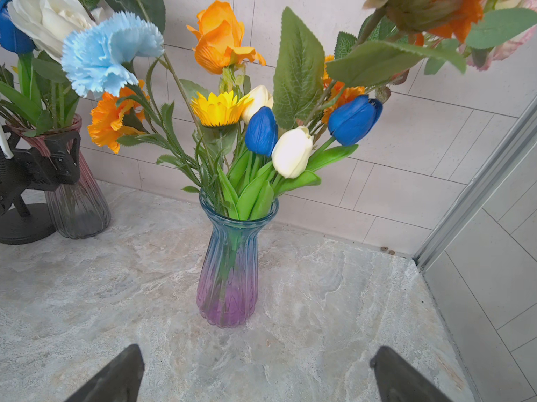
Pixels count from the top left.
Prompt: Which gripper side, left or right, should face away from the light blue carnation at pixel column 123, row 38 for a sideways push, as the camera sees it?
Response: right

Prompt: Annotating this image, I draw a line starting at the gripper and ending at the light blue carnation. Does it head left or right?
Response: left

